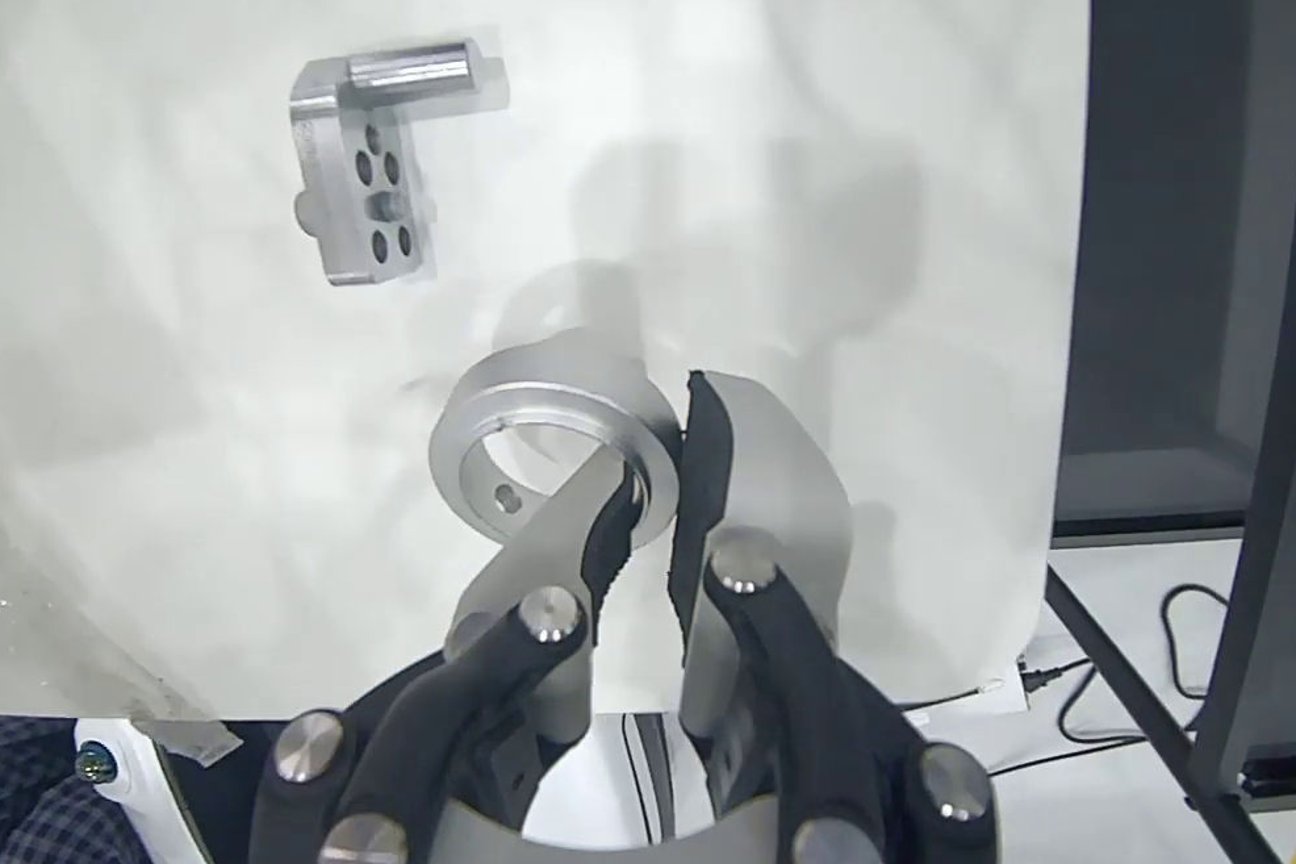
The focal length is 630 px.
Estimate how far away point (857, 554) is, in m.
0.15
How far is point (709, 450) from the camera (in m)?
0.11
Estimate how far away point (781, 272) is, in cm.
13.4
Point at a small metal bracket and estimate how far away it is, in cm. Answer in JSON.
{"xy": [359, 207], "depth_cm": 11.8}
